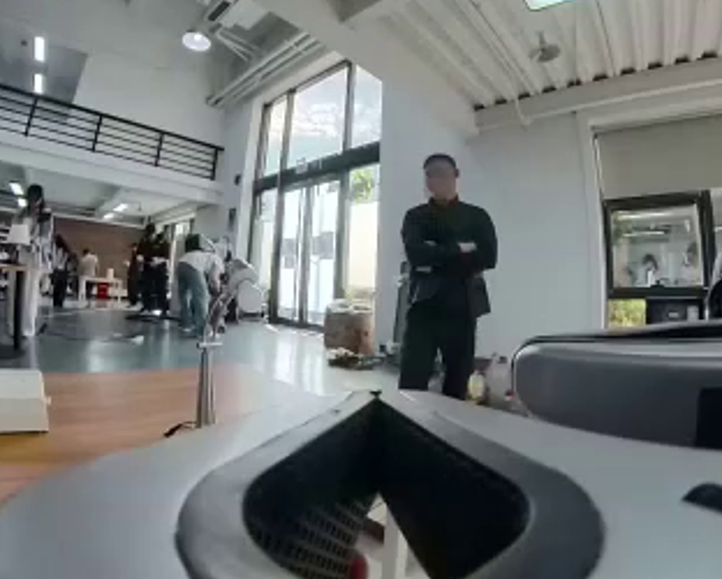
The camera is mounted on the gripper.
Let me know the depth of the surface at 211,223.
6.96 m

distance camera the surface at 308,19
1.72 m

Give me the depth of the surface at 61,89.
4.71 m

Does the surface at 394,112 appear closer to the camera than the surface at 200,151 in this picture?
Yes

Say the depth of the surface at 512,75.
2.56 m

